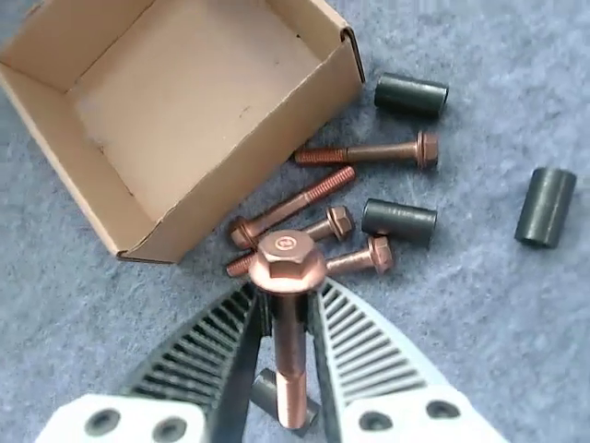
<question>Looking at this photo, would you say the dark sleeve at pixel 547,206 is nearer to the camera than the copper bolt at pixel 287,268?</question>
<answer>no</answer>
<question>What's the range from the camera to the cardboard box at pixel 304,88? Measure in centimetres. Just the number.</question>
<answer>19</answer>
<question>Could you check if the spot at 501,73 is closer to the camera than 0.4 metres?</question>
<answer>yes</answer>
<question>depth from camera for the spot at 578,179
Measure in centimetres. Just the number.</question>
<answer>20</answer>
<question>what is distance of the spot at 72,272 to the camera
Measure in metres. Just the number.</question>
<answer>0.27</answer>
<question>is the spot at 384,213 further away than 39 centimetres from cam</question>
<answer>no</answer>
